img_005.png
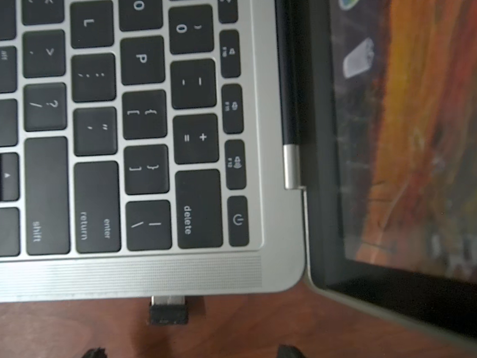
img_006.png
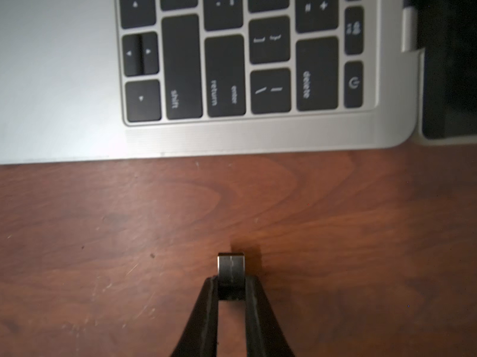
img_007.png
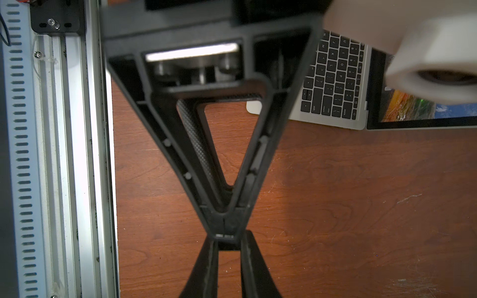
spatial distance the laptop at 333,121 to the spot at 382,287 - 31.8 centimeters.
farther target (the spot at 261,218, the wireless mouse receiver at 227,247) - The spot at 261,218.
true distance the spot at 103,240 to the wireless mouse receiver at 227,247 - 29.7 centimeters.
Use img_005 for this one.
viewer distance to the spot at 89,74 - 10.3 centimeters.
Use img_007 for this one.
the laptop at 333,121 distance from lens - 29.2 centimeters.
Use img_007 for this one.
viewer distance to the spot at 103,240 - 27.4 centimeters.
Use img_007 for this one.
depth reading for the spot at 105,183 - 27.4 centimeters.
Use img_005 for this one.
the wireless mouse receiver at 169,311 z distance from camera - 10.1 centimeters.
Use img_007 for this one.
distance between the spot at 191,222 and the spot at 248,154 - 26.1 centimeters.
